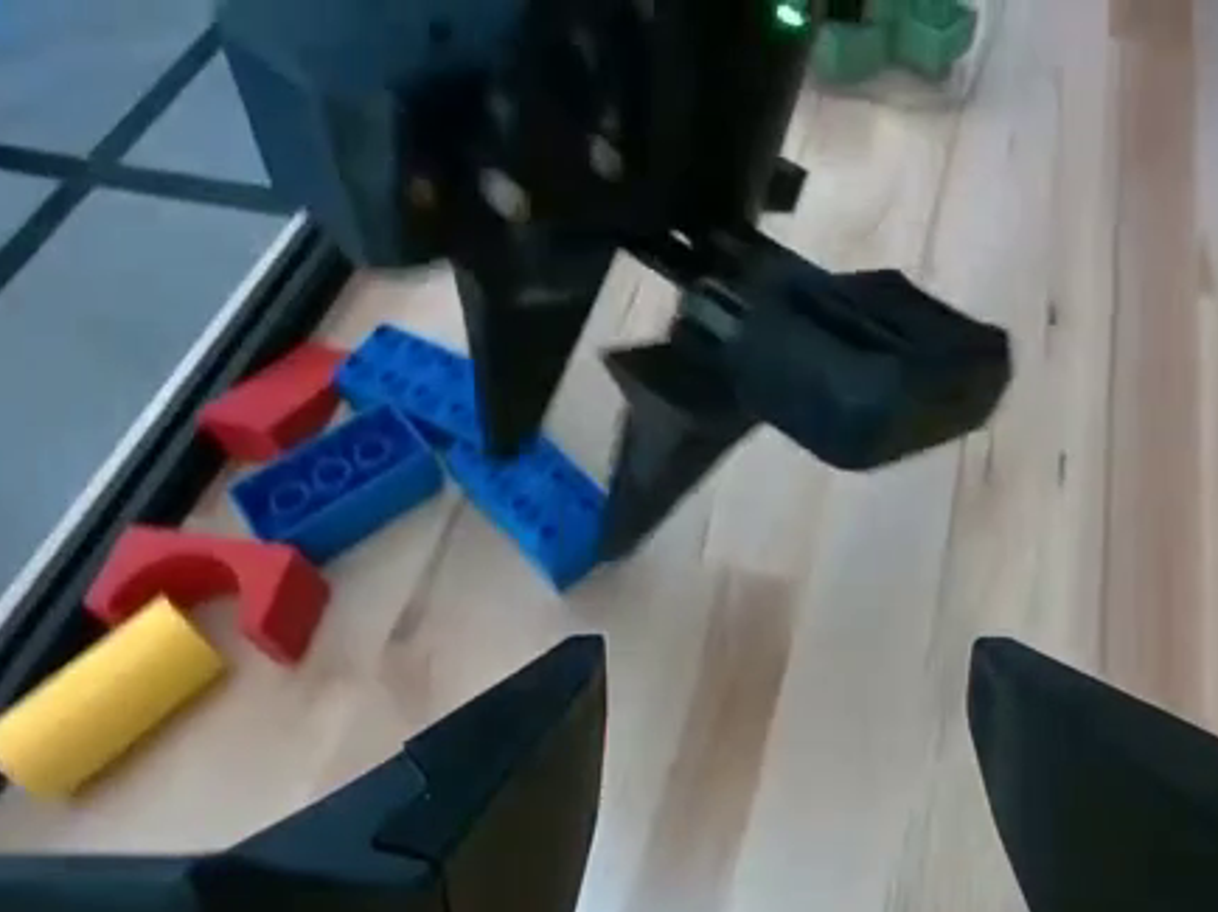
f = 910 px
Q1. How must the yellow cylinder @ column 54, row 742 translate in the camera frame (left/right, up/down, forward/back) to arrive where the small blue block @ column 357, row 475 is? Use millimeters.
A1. 66 right; 80 up; 60 forward

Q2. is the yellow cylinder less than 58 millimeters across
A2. Yes.

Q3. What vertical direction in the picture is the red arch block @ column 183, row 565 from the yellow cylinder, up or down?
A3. up

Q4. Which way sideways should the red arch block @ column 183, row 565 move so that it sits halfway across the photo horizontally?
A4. right

